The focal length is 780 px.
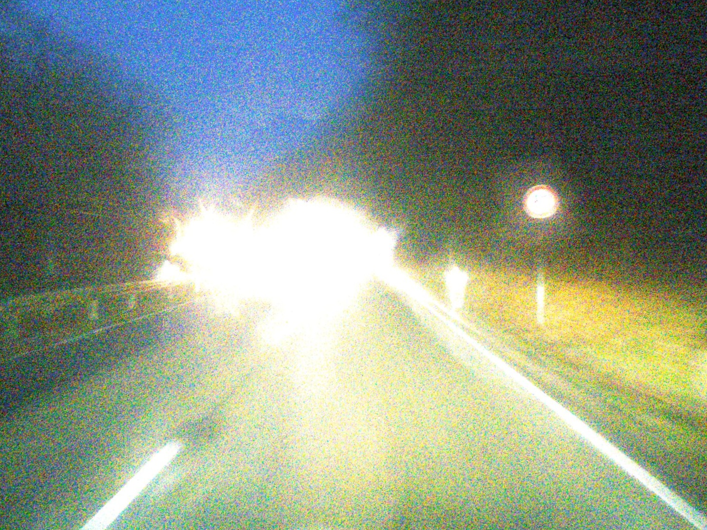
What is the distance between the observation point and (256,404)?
773 cm

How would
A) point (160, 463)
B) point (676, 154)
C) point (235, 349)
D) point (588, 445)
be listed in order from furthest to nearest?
point (676, 154)
point (235, 349)
point (588, 445)
point (160, 463)

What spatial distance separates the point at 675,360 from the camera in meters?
7.98

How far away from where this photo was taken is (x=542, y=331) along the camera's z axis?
47.3ft

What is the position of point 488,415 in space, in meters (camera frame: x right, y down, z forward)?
(1.28, 1.37, 7.44)

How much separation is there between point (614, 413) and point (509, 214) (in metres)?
7.75

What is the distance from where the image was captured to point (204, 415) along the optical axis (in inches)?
289

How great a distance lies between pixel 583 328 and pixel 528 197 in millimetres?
3134

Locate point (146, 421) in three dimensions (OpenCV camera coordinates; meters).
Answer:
(-1.83, 1.32, 7.03)

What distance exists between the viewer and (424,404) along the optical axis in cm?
782

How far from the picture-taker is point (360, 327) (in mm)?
16216

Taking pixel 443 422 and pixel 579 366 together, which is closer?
pixel 443 422

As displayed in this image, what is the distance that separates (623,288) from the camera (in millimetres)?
13715

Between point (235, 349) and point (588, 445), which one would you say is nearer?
point (588, 445)

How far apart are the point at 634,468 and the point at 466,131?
991 centimetres

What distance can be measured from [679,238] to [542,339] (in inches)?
145

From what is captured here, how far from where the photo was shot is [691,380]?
7.35 m

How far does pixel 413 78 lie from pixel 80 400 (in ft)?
68.9

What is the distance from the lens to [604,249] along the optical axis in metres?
17.5

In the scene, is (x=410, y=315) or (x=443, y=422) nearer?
(x=443, y=422)

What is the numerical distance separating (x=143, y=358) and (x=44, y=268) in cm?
1543

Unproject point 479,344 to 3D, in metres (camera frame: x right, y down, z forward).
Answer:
(2.13, 1.29, 13.25)

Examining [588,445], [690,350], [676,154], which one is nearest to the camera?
[588,445]
